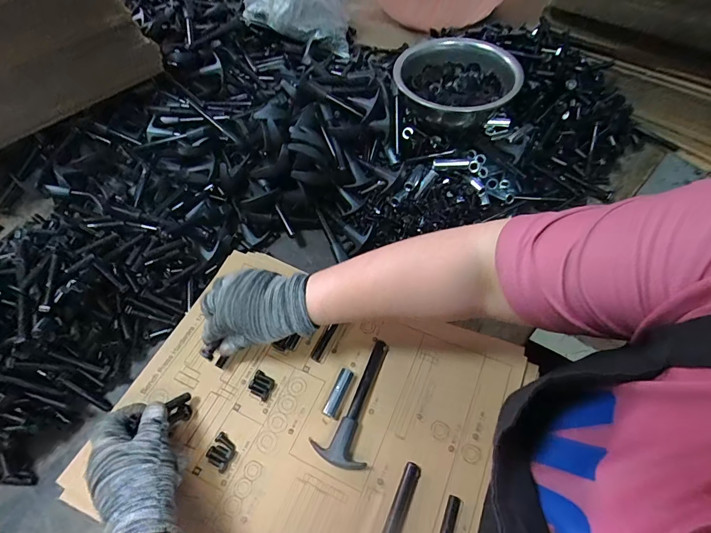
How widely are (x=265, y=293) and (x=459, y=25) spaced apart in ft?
2.841

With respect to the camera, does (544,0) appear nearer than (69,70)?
No

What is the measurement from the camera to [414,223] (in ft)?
1.772

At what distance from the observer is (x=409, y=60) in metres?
0.594

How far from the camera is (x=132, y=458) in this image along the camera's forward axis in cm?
30.2

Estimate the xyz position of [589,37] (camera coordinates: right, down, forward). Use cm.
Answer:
(35.1, -34.4, 57.8)

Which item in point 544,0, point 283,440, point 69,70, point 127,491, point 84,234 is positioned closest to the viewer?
point 127,491

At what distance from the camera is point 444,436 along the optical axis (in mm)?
376

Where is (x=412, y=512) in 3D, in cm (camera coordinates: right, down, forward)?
(5.1, 21.9, 34.3)

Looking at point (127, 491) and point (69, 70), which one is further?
point (69, 70)

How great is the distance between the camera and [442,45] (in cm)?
59.7

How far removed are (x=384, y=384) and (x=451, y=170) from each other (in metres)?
0.324

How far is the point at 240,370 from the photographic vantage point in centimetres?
42.8

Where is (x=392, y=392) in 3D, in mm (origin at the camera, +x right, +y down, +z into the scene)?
(38, 132, 403)

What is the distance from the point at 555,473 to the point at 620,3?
1.974ft

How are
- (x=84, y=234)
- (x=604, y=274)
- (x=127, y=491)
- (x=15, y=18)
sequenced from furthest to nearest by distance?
(x=15, y=18)
(x=84, y=234)
(x=127, y=491)
(x=604, y=274)

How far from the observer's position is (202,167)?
0.574 metres

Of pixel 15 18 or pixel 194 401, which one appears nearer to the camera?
pixel 194 401

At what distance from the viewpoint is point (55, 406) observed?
16.27 inches

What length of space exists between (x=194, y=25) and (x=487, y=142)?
0.634 m

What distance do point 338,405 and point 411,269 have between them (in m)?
0.167

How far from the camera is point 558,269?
0.259m

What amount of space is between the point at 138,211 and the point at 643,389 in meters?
0.551
